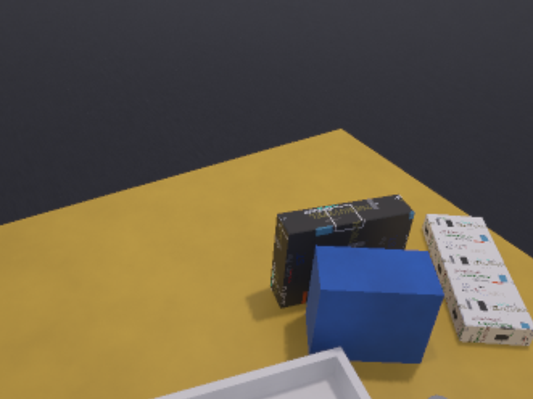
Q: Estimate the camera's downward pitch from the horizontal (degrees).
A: 36°.
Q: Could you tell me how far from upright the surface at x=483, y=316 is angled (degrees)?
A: 90°.
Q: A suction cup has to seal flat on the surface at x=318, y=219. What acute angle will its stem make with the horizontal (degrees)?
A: 89°.
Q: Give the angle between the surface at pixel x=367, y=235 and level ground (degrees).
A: 90°.
